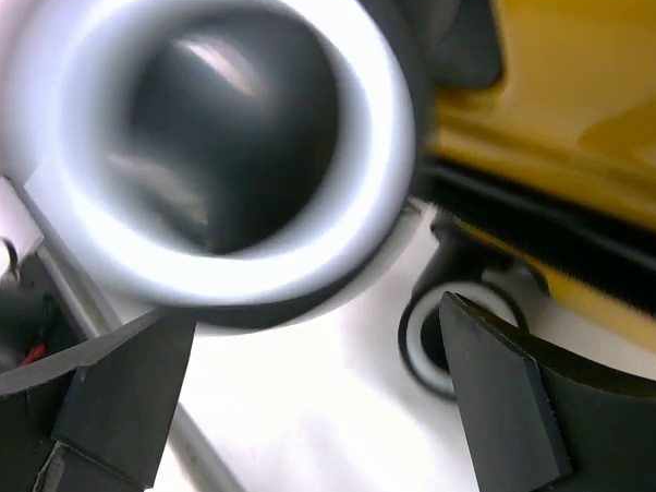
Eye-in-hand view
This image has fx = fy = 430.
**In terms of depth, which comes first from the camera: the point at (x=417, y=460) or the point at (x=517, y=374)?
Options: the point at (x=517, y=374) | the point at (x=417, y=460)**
the point at (x=517, y=374)

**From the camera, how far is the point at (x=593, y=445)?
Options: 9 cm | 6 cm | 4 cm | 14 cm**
6 cm

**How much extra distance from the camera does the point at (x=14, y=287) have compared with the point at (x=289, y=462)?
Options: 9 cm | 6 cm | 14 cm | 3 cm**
14 cm

